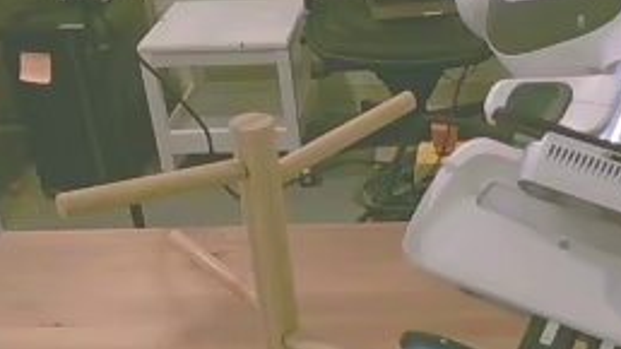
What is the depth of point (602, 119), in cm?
44.0
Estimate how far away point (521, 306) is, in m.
0.478
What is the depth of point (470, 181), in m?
0.472
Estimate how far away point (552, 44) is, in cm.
49.7
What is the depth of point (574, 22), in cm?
48.3
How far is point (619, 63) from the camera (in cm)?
45.3
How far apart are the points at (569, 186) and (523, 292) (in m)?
0.056
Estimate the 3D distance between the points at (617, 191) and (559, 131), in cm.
4.1
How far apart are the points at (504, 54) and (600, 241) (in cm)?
13.9
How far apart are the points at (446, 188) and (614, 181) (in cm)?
8.4
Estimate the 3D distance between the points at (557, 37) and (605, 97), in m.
0.066
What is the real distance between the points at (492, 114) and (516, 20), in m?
0.072
